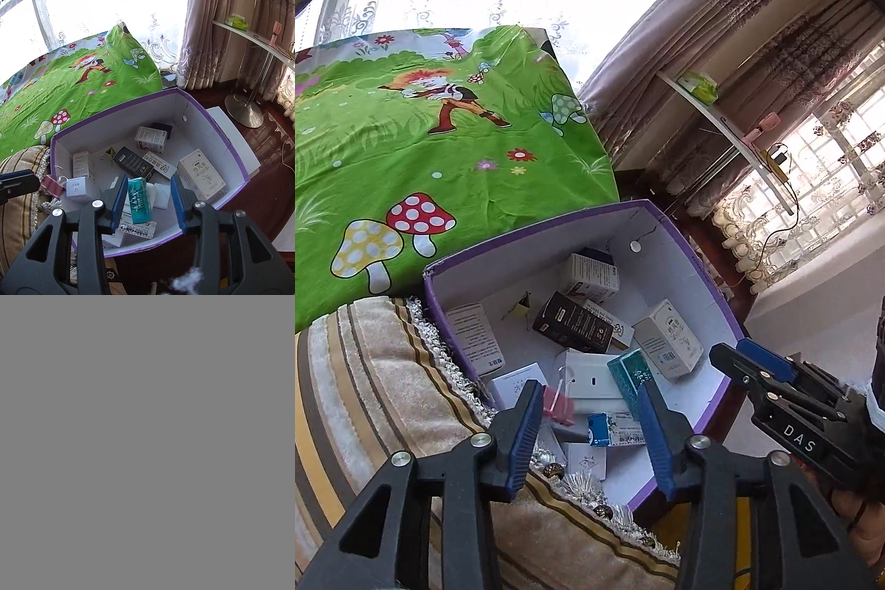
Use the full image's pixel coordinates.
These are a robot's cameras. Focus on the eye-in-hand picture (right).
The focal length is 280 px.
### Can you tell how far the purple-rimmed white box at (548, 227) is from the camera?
I'd say 26.2cm.

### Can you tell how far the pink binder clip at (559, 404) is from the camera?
I'd say 24.5cm.

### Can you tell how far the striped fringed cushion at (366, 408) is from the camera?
I'd say 8.4cm.

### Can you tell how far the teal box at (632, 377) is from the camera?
I'd say 27.8cm.

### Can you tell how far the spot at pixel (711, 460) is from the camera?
I'd say 6.3cm.

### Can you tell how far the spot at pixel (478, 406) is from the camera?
I'd say 13.8cm.

